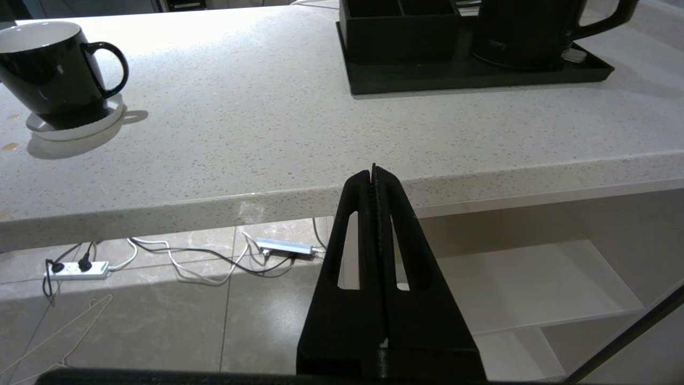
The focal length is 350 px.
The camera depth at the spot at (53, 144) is 37.8 centimeters.
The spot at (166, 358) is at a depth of 108.9 centimeters.
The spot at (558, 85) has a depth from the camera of 43.9 centimeters.
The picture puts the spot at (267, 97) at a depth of 44.0 centimeters.
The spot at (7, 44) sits 34.6 centimeters from the camera.
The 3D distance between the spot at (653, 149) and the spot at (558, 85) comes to 14.4 centimeters.
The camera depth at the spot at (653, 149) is 33.8 centimeters.
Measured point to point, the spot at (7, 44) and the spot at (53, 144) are 10.4 centimeters apart.
